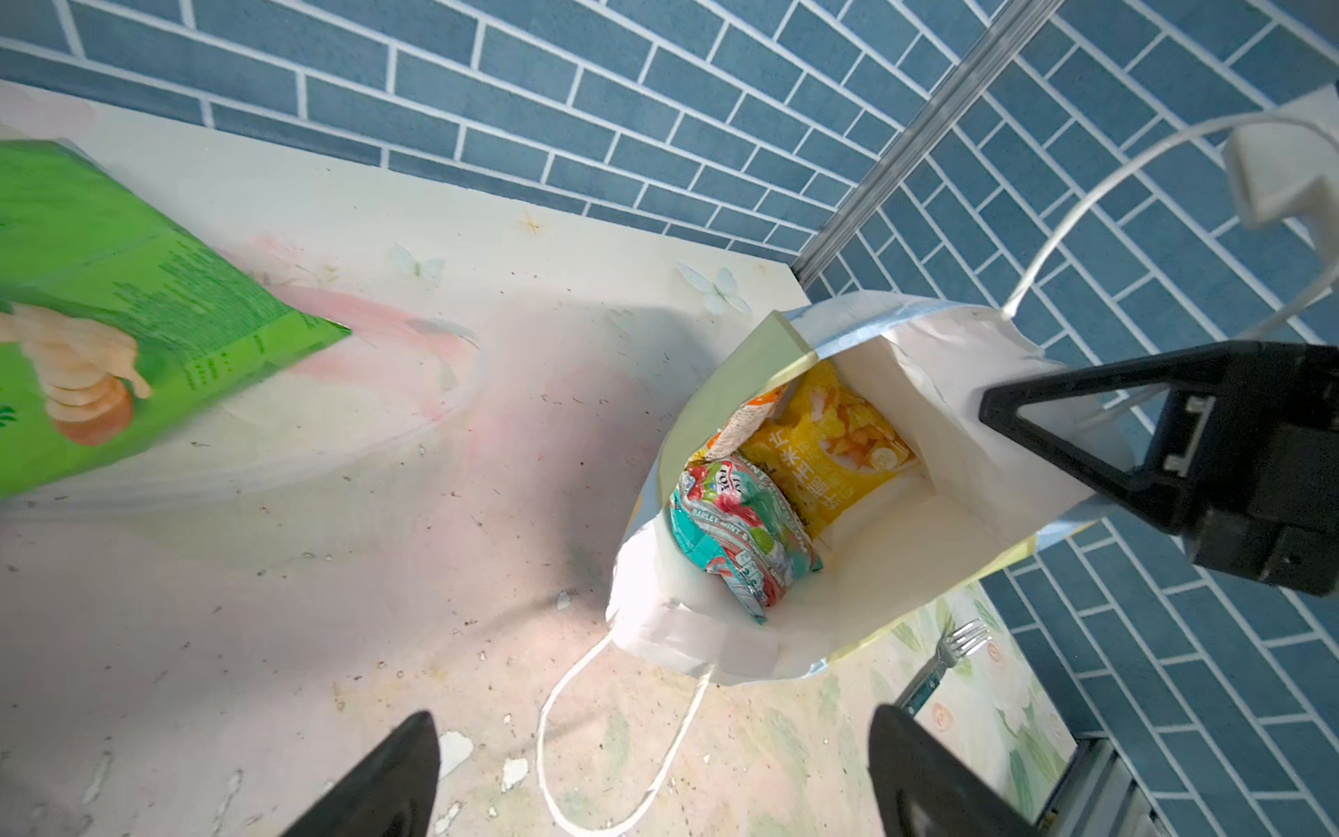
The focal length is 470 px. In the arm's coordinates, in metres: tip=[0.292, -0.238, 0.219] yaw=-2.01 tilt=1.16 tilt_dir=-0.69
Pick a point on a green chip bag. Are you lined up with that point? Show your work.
Green chip bag: pixel (137, 326)
Where the gripper would land if lowered straight down: (442, 788)
Offset right in the picture ≈ -0.182 m
Offset up in the picture ≈ 0.157 m
Picture right, in the arm's axes = (cos(yaw), sin(yaw)) = (cos(-2.01), sin(-2.01)) = (-0.425, -0.905)
Picture up, in the arm's axes = (-sin(yaw), cos(yaw)) = (0.905, -0.425)
Move = offset right × picture right + offset up × picture up = -0.182 × (-0.425, -0.905) + 0.157 × (0.905, -0.425) = (0.219, 0.098) m
New position = tip + move = (0.292, -0.238) + (0.219, 0.098) = (0.511, -0.140) m
Distance to move = √(0.219² + 0.098²) = 0.240 m
Lined up (within 0.02 m)? 0.240 ≥ 0.02, so no
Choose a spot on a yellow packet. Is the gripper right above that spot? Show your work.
Yellow packet: pixel (830, 448)
Where the gripper would land if lowered straight down: (442, 788)
Offset right in the picture ≈ 0.254 m
Offset up in the picture ≈ 0.234 m
Picture right, in the arm's axes = (cos(yaw), sin(yaw)) = (cos(-2.01), sin(-2.01)) = (-0.425, -0.905)
Picture up, in the arm's axes = (-sin(yaw), cos(yaw)) = (0.905, -0.425)
Move = offset right × picture right + offset up × picture up = 0.254 × (-0.425, -0.905) + 0.234 × (0.905, -0.425) = (0.104, -0.329) m
New position = tip + move = (0.292, -0.238) + (0.104, -0.329) = (0.396, -0.567) m
Distance to move = √(0.104² + (-0.329)²) = 0.345 m
Lined up (within 0.02 m)? 0.345 ≥ 0.02, so no
